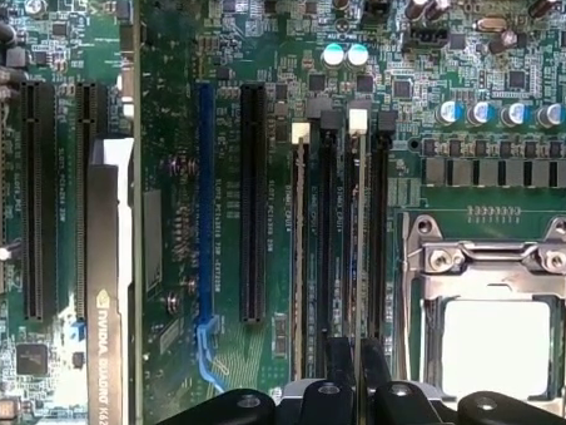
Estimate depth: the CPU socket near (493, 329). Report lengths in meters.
0.187 meters.
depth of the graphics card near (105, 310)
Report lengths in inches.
5.0 inches.
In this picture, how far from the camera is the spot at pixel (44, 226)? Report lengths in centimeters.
19.1 centimeters.
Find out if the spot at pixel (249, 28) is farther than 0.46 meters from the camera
No.
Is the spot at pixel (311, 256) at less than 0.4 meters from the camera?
Yes.
